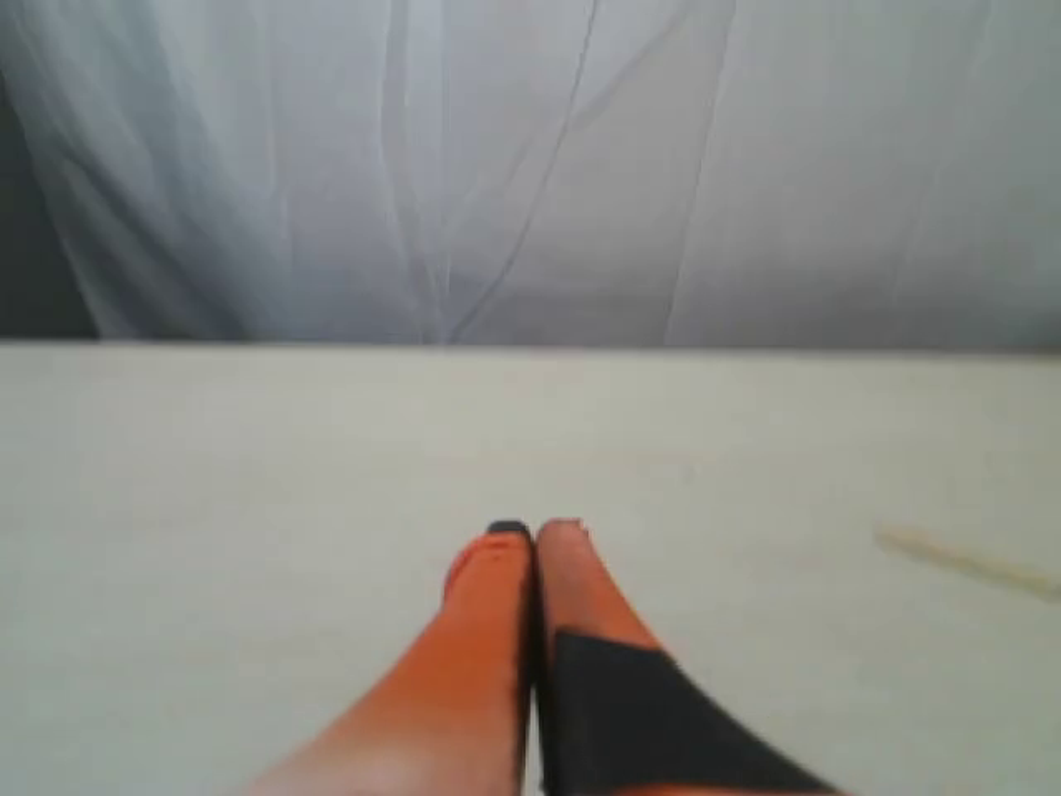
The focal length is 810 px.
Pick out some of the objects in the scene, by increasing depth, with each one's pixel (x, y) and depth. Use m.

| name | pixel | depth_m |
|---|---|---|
| wooden stick | [914, 543] | 0.565 |
| white curtain | [869, 173] | 0.853 |

